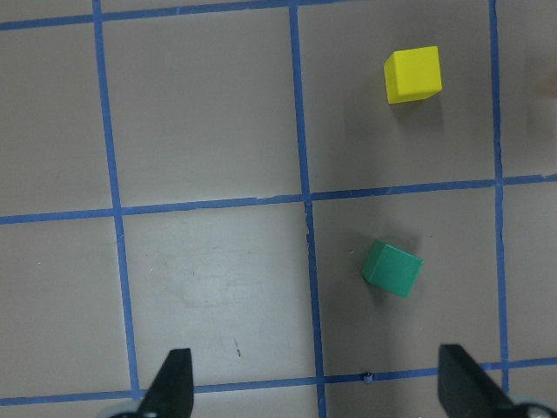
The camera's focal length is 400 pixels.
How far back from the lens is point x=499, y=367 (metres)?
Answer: 0.520 m
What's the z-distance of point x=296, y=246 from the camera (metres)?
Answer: 0.510 m
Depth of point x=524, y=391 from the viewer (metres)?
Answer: 0.523 m
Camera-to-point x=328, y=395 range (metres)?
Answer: 0.523 m
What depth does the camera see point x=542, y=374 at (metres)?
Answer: 0.521 m
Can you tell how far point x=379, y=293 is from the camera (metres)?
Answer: 0.514 m
